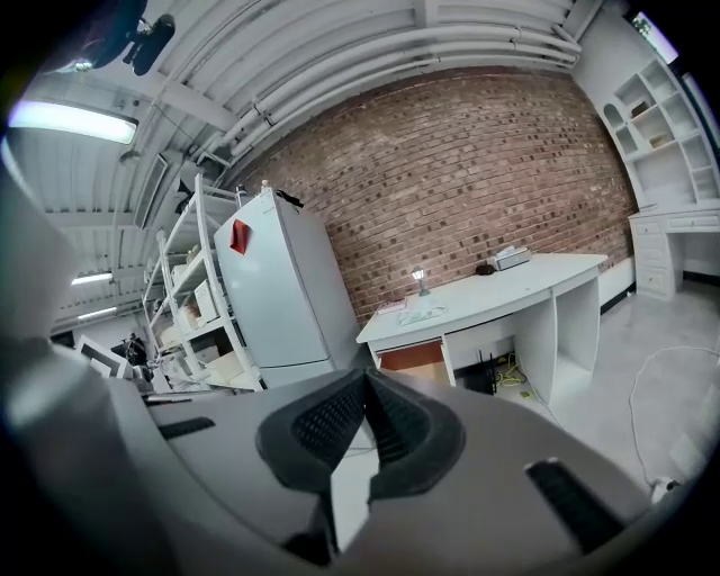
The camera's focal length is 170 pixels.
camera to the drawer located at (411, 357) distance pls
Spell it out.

Seventy-two centimetres.

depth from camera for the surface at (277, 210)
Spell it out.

Sixty-eight centimetres.

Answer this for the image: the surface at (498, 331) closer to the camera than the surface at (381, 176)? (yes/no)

Yes.

